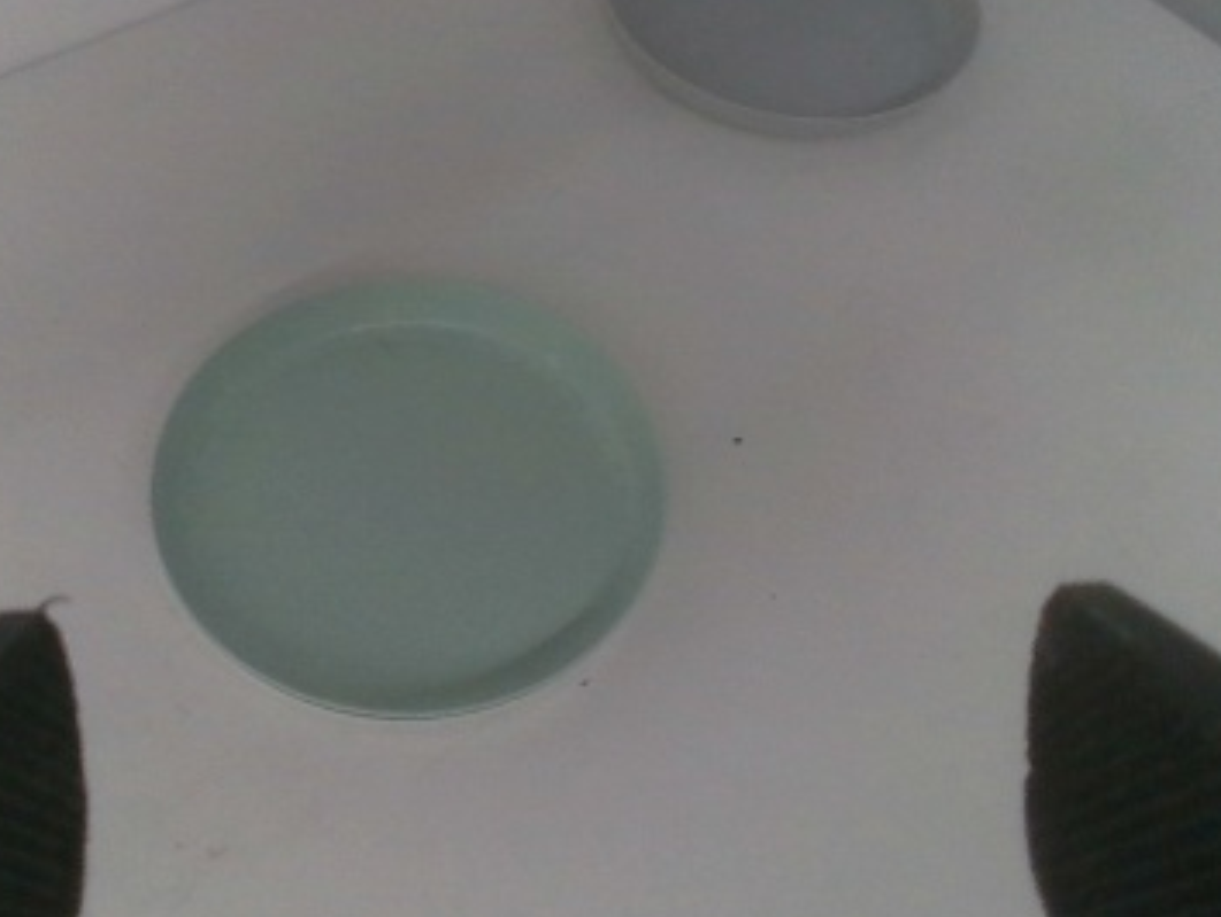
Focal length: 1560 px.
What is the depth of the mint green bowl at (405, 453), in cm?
56.9
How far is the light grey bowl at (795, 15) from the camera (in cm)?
76.1
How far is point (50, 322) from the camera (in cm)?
62.6
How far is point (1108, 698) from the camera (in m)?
0.103
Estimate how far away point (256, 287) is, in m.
0.643
